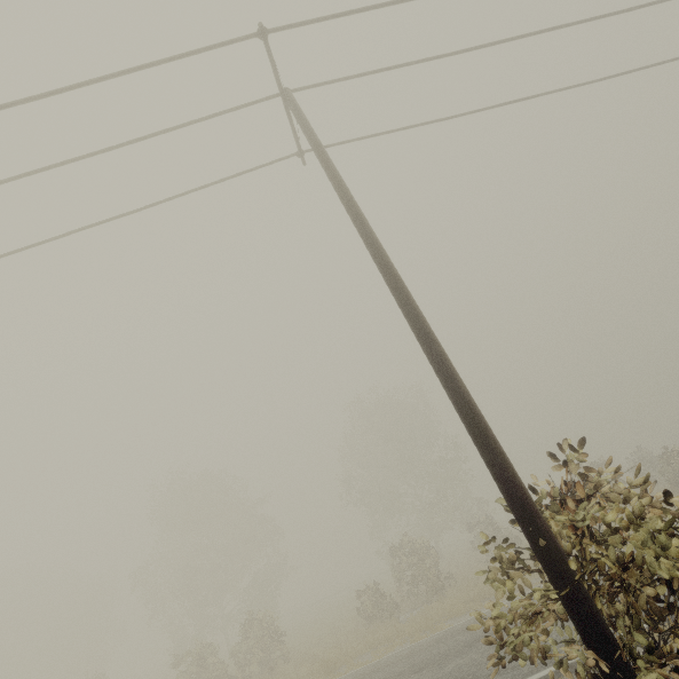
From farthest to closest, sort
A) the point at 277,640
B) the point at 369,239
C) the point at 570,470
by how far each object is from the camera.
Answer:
the point at 277,640 > the point at 369,239 > the point at 570,470

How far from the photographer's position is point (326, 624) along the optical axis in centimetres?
2836

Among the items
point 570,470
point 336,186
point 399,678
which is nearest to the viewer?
point 570,470

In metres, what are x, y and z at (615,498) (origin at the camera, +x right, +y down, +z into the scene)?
(2.78, 1.60, 3.73)

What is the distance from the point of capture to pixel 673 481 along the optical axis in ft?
69.4

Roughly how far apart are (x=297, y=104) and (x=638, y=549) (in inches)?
352

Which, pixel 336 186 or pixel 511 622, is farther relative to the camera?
pixel 336 186

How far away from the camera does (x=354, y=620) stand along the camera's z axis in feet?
76.2

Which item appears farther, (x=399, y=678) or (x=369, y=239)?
(x=399, y=678)

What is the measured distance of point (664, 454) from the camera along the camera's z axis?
73.0 ft

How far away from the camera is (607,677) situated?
3264 mm

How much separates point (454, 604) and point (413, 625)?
2411mm

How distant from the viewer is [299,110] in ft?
25.0

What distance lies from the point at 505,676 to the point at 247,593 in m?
32.5

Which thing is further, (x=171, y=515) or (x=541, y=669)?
(x=171, y=515)

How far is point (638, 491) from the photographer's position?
27121 mm

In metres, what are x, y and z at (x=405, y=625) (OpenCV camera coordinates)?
(3.06, 13.22, 17.07)
